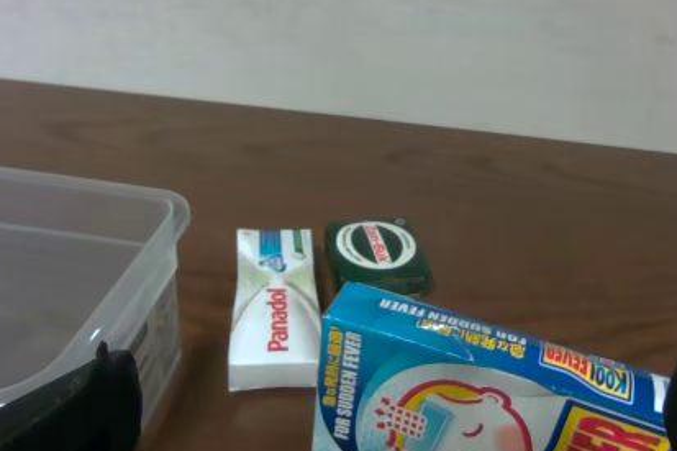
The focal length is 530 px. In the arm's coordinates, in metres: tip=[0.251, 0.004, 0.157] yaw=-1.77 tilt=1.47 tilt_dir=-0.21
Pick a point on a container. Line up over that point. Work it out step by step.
Container: pixel (30, 255)
Spot straight below the gripper: below the image
Error right in the image ~ -0.199 m
Error up in the image ~ 0.171 m
Image right, in the arm's axes = (cos(yaw), sin(yaw)) = (cos(-1.77), sin(-1.77)) = (-0.198, -0.980)
Image up, in the arm's axes = (-sin(yaw), cos(yaw)) = (0.980, -0.198)
Move = error right * image right + error up * image up = -0.199 * (-0.198, -0.980) + 0.171 * (0.980, -0.198) = (0.207, 0.161) m
New position = tip + move = (0.251, 0.004) + (0.207, 0.161) = (0.458, 0.165) m
Distance to move = sqrt(0.207**2 + 0.161**2) = 0.262 m
Lined up to begin with (within 0.02 m)? 0.262 >= 0.02, so no
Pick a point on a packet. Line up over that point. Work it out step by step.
Packet: pixel (272, 343)
Spot straight below the gripper: below the image
Error right in the image ~ -0.060 m
Error up in the image ~ 0.142 m
Image right, in the arm's axes = (cos(yaw), sin(yaw)) = (cos(-1.77), sin(-1.77)) = (-0.198, -0.980)
Image up, in the arm's axes = (-sin(yaw), cos(yaw)) = (0.980, -0.198)
Move = error right * image right + error up * image up = -0.060 * (-0.198, -0.980) + 0.142 * (0.980, -0.198) = (0.151, 0.031) m
New position = tip + move = (0.251, 0.004) + (0.151, 0.031) = (0.402, 0.035) m
Distance to move = sqrt(0.151**2 + 0.031**2) = 0.154 m
Lined up to begin with (within 0.02 m)? 0.154 >= 0.02, so no
